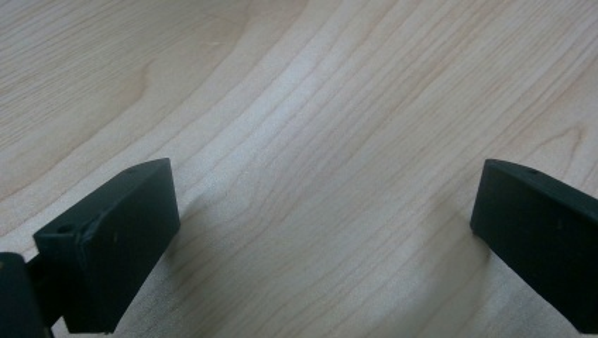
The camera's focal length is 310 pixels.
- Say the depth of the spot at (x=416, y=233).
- 10.0 cm or so.
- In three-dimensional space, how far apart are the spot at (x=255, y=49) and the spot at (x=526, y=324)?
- They're about 13.6 cm apart.
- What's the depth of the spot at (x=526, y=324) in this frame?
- That's 8.8 cm.
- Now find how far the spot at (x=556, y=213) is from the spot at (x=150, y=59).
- roughly 14.6 cm
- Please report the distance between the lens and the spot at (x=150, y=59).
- I'd say 13.0 cm.
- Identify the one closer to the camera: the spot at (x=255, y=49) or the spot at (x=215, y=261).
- It looks like the spot at (x=215, y=261) is nearer.
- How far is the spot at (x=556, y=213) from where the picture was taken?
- It's about 6.3 cm away.
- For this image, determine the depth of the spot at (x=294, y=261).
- 9.6 cm.
